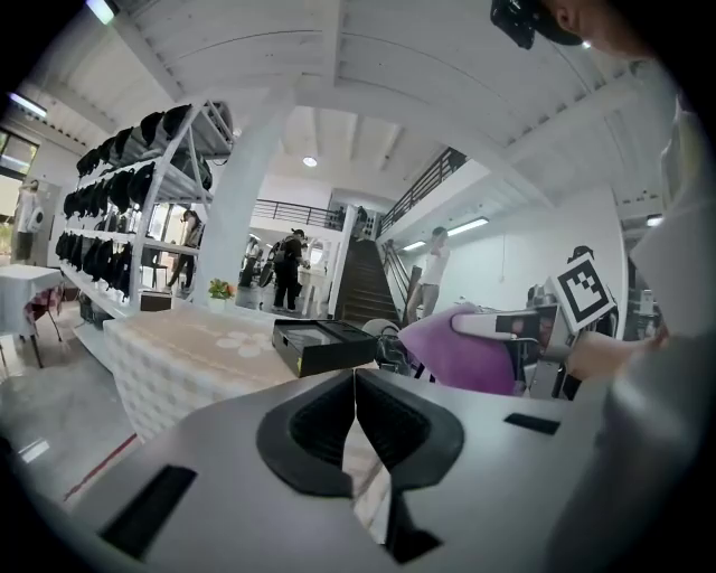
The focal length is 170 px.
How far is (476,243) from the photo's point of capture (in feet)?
10.10

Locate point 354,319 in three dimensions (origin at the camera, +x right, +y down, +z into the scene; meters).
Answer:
(0.012, 0.617, 3.192)

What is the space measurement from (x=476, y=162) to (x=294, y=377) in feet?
9.63

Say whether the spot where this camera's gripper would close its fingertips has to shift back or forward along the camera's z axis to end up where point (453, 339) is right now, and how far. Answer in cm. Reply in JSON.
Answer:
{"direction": "forward", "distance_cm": 9.4}

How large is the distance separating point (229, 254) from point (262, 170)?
700 mm

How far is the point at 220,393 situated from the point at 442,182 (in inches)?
142.26

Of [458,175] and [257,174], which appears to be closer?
[257,174]

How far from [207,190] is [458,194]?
10.055 ft

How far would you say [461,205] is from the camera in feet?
8.15

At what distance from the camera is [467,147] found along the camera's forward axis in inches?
49.97

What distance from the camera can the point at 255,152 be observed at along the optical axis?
36.13 inches

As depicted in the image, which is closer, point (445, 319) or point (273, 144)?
point (445, 319)

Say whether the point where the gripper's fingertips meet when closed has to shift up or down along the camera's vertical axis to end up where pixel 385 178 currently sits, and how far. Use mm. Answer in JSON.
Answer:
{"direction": "up", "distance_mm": 3832}

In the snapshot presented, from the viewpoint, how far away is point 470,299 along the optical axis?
2999 millimetres

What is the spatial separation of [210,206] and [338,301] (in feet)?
7.98

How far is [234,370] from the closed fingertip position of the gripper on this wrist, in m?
0.34

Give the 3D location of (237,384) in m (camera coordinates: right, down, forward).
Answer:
(-0.221, 0.186, 0.260)

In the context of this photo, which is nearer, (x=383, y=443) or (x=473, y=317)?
(x=383, y=443)

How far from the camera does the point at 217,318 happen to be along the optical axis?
0.55 meters

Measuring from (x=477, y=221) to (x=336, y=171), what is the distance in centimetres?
490.3

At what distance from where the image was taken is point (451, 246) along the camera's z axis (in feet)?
12.29

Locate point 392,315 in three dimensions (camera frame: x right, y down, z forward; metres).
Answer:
(0.834, 0.600, 3.570)

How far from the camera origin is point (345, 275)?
10.307 ft

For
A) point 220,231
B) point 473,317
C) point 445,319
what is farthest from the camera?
point 220,231

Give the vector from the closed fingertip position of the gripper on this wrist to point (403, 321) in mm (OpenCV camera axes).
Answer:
(1005, 649, 3214)

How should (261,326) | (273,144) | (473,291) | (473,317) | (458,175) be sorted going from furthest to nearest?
(473,291)
(458,175)
(273,144)
(261,326)
(473,317)

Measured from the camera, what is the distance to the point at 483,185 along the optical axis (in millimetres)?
1740
